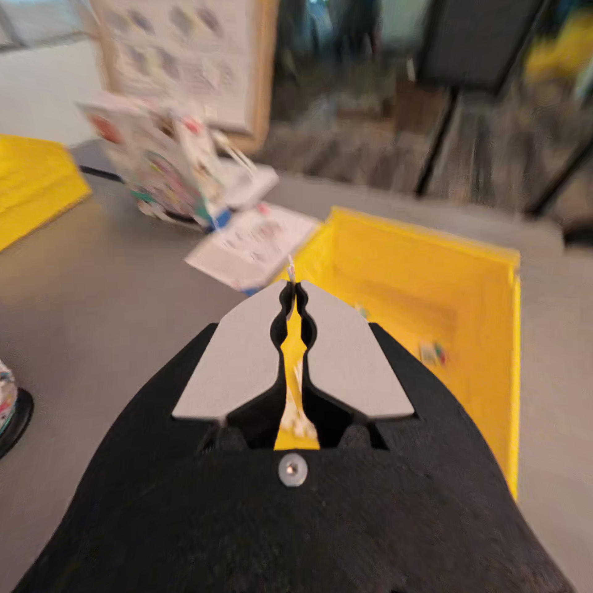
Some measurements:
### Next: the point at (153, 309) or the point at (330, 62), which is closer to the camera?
the point at (153, 309)

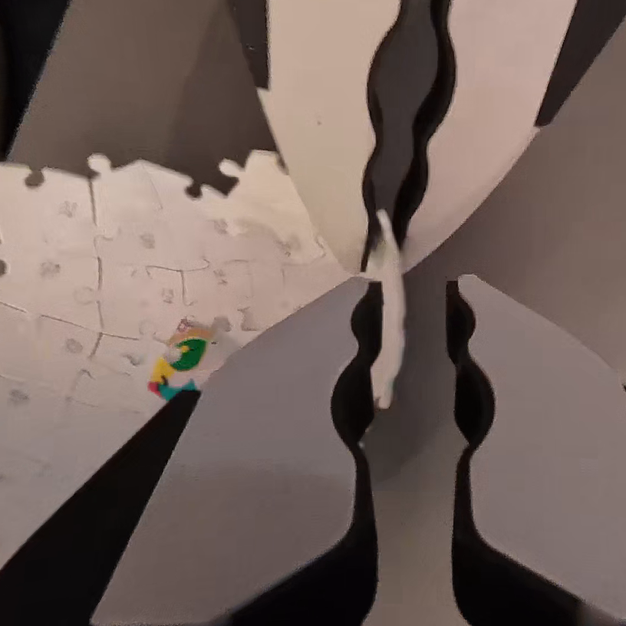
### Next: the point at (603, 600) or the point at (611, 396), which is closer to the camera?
the point at (603, 600)

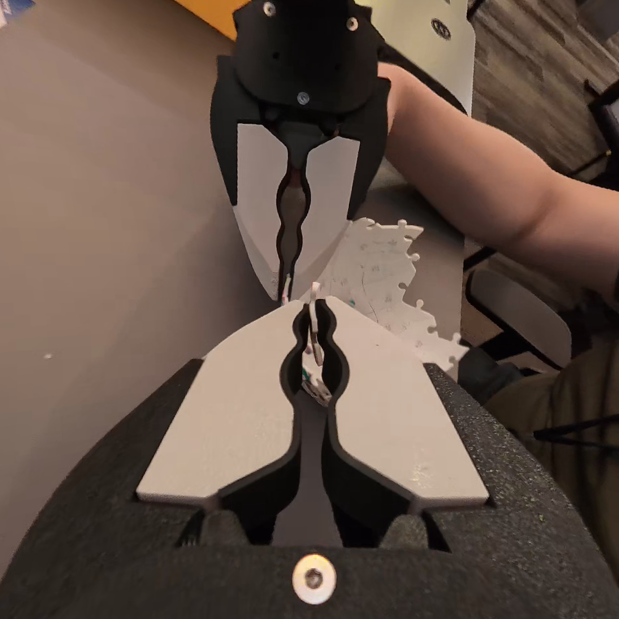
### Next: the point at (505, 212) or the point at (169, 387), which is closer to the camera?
the point at (169, 387)

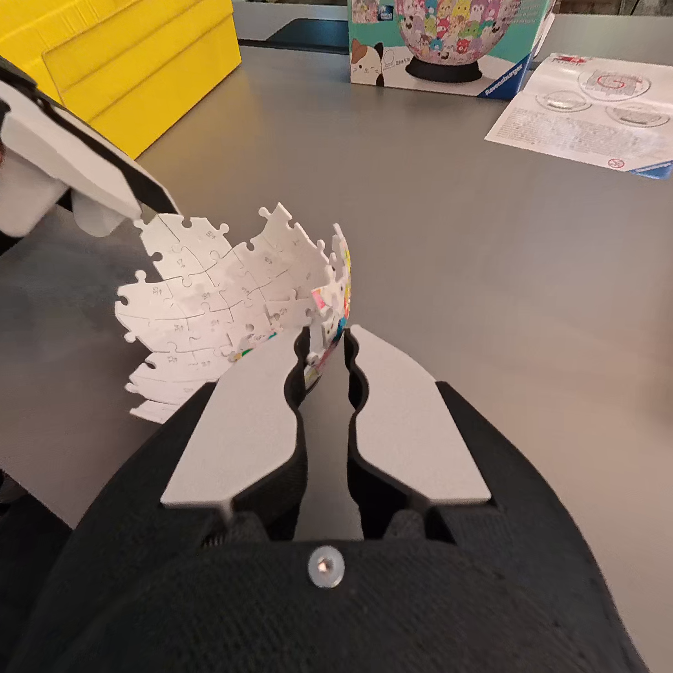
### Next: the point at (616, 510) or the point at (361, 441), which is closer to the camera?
the point at (361, 441)

